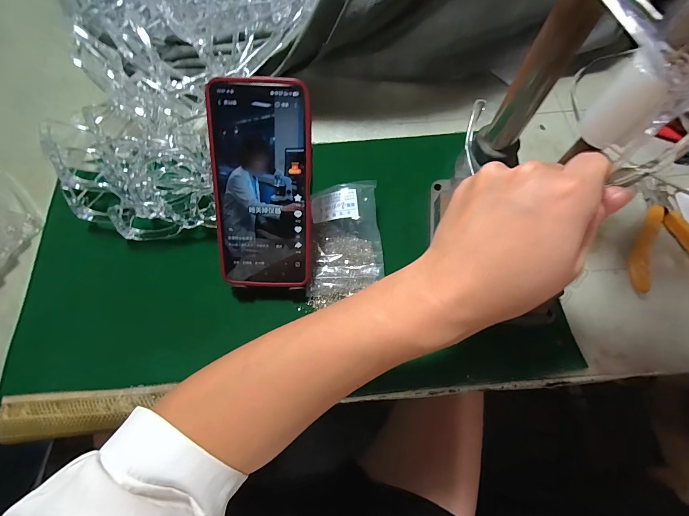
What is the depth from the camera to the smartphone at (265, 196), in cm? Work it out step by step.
Edge pixels: (258, 76), (258, 287)
Actual size across the view ≈ 17.7 cm
Size in the image = 287 - 76 = 211 px
Focal length ≈ 330 px
Distance = focal length × actual size / size in the image = 330 × 17.7 / 211 = 27.7 cm
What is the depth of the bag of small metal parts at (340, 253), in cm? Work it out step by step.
Edge pixels: (335, 185), (346, 297)
Actual size across the view ≈ 11.0 cm
Size in the image = √((346 - 335)² + (297 - 185)²) = 113 px
Distance = focal length × actual size / size in the image = 330 × 11.0 / 113 = 32.1 cm
